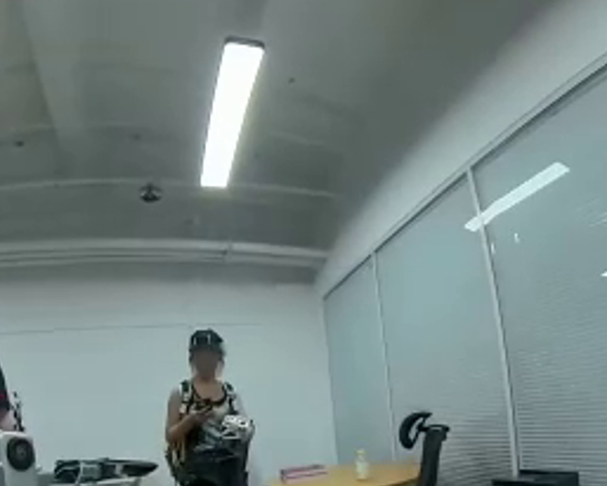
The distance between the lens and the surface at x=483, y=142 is 1849 millimetres.
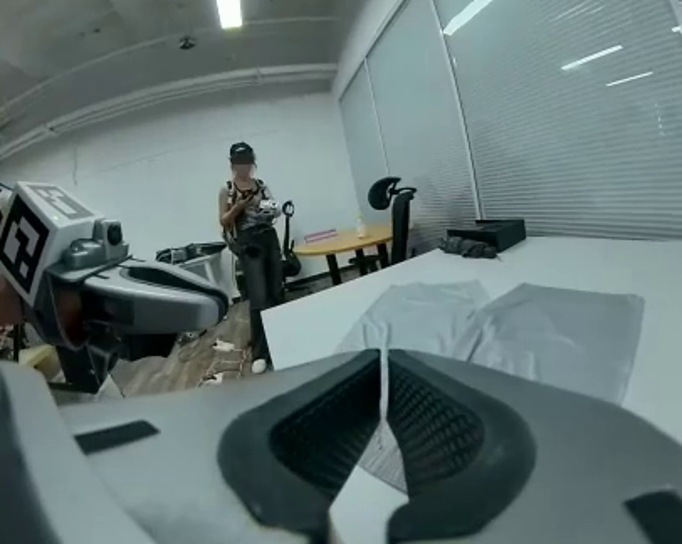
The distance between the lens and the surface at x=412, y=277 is 782 millimetres.
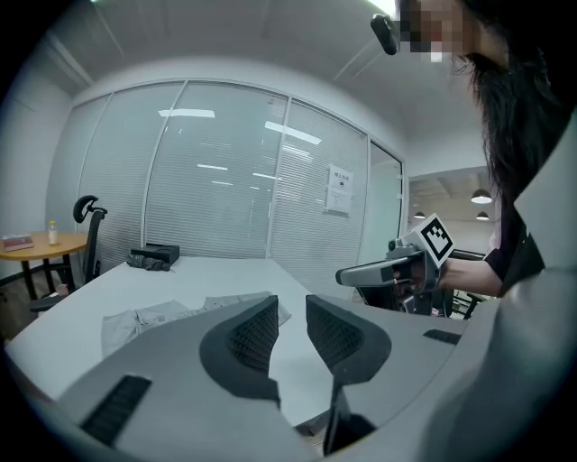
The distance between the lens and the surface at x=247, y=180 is 1035 millimetres.
